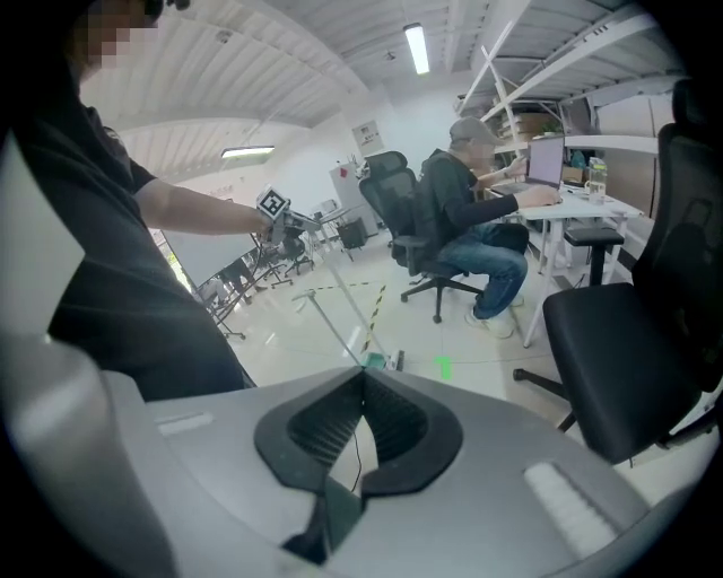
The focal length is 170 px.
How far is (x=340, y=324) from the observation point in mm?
1520

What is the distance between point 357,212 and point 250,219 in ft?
10.191

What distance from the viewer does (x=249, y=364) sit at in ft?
4.819

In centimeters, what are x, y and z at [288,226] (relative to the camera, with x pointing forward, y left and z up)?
(45.3, 21.4, 17.0)

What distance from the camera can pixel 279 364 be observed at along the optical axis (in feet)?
4.433

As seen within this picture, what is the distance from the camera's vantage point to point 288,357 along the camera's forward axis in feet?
4.551

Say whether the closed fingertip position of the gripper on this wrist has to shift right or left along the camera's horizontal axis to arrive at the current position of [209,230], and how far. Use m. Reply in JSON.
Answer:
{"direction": "left", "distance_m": 0.375}

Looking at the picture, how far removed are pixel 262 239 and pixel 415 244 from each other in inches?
27.13

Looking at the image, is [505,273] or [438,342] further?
[438,342]

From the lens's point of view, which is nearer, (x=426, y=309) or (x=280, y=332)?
(x=426, y=309)

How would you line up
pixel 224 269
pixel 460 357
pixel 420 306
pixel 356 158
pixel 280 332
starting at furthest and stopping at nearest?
1. pixel 356 158
2. pixel 224 269
3. pixel 280 332
4. pixel 420 306
5. pixel 460 357

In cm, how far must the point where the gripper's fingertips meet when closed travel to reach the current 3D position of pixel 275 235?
46.4

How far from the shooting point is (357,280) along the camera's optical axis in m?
2.089

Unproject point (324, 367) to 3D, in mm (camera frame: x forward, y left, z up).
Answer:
(1172, 283, -605)

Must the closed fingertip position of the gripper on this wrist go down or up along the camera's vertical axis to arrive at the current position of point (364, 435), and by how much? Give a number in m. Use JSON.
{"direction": "down", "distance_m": 0.731}

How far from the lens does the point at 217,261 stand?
1.872 meters

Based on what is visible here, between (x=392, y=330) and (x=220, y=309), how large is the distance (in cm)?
363.0

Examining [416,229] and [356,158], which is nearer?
[416,229]

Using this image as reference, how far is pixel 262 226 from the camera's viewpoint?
42.2 centimetres

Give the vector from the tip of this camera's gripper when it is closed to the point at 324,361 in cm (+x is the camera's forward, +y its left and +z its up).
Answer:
(111.0, 28.5, -52.8)

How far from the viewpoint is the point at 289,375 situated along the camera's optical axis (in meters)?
1.209

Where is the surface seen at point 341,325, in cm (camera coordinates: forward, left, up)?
(150.0, 19.3, -36.1)

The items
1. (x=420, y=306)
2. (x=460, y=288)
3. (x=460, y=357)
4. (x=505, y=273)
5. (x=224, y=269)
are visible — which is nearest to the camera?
(x=505, y=273)

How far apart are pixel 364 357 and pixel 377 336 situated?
19.1 cm

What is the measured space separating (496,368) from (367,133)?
3.803 meters

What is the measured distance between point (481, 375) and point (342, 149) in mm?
3947

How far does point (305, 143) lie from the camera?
2.953m
